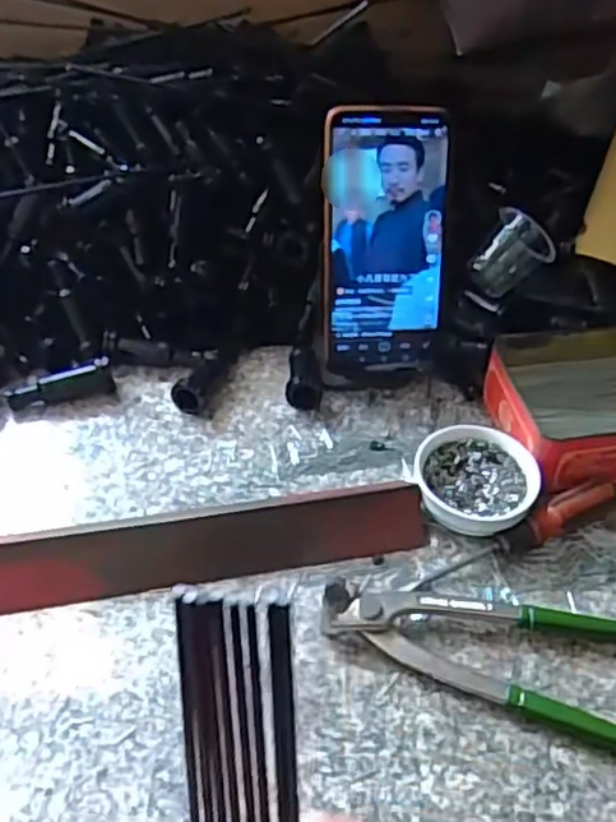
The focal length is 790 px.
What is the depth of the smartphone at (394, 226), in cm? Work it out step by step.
Edges: (385, 104), (385, 375)
True size across the line of sight ≈ 17.3 cm
Size in pixels = 375 − 104 = 271 px
Distance = focal length × true size ÷ size in pixels = 790 × 17.3 ÷ 271 = 50.4 cm
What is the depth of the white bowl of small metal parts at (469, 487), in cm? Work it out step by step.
Edges: (413, 479), (542, 479)
True size across the line of sight ≈ 7.7 cm
Size in pixels = 542 − 413 = 129 px
Distance = focal length × true size ÷ size in pixels = 790 × 7.7 ÷ 129 = 47.2 cm
